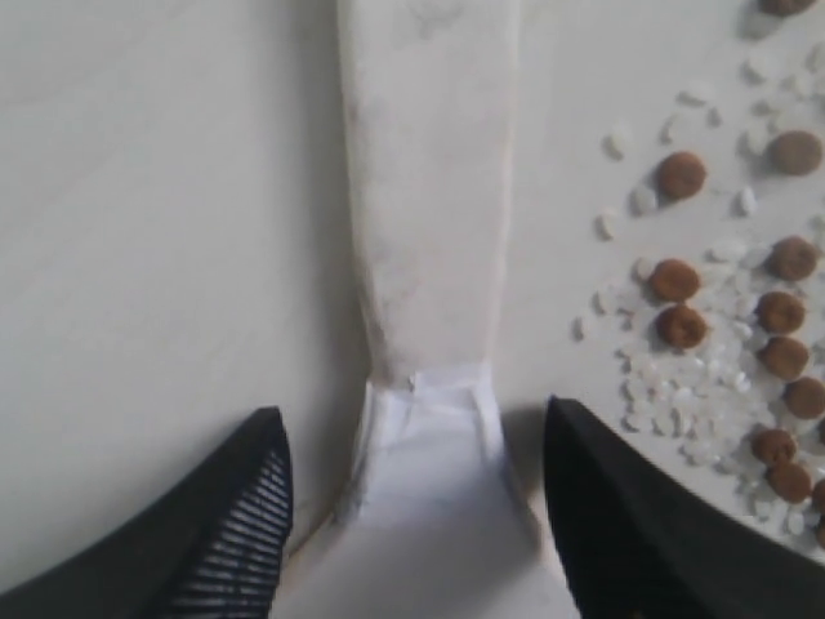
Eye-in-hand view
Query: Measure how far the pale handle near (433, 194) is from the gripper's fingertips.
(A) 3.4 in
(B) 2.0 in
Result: (B)
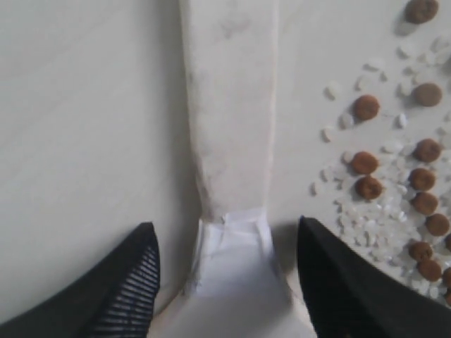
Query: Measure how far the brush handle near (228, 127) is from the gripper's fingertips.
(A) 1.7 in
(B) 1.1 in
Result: (A)
